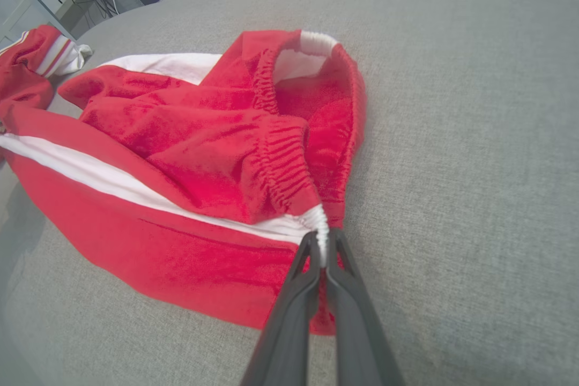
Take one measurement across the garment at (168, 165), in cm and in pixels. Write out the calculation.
True span ≈ 17.3 cm
Endpoints: (139, 291), (195, 54)
Apparent span = √((195 − 139)² + (291 − 54)²) = 244 px
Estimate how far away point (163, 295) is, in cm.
15.0
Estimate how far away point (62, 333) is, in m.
0.18
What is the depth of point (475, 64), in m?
0.16
